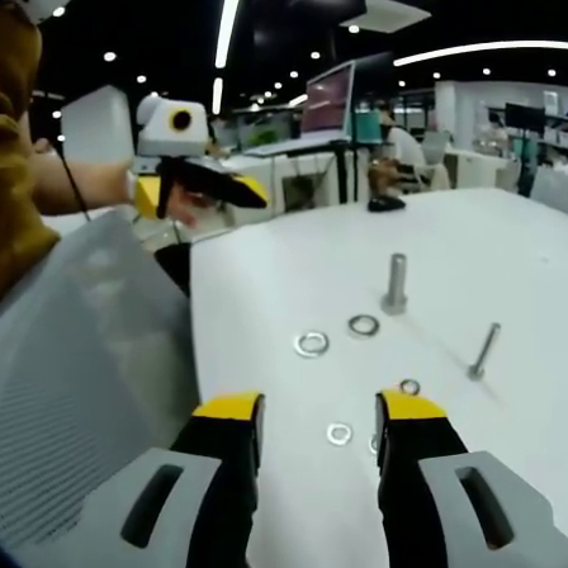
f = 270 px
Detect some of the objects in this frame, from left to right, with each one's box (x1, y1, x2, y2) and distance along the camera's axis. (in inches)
- silver metal washer: [294, 331, 330, 358]; 10.4 in
- computer monitor: [300, 62, 355, 138]; 29.1 in
- silver metal washer: [327, 422, 352, 446]; 6.9 in
- silver metal washer: [349, 314, 380, 337]; 11.1 in
- silver metal bolt: [380, 254, 407, 316]; 11.4 in
- silver metal washer: [399, 379, 421, 396]; 8.1 in
- white office chair: [422, 131, 450, 166]; 91.0 in
- silver metal bolt: [469, 322, 501, 380]; 7.7 in

